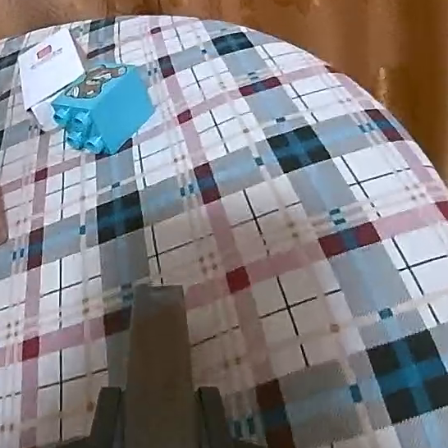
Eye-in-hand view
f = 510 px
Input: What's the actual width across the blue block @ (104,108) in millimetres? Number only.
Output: 51
